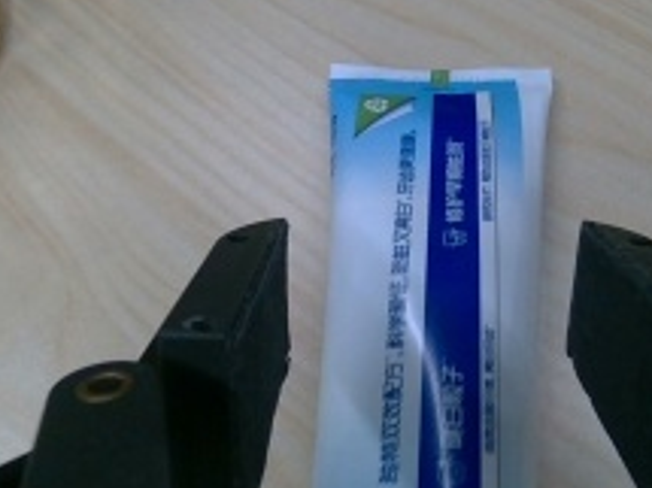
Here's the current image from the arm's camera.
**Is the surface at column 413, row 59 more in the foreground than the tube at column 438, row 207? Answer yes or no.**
no

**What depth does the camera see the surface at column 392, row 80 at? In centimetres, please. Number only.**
16.9

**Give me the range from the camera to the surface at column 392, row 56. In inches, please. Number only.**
7.3

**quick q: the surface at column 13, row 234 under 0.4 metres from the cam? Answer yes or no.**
yes

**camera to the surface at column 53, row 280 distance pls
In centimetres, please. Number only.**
17.0

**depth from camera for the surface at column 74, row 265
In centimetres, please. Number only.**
17.0

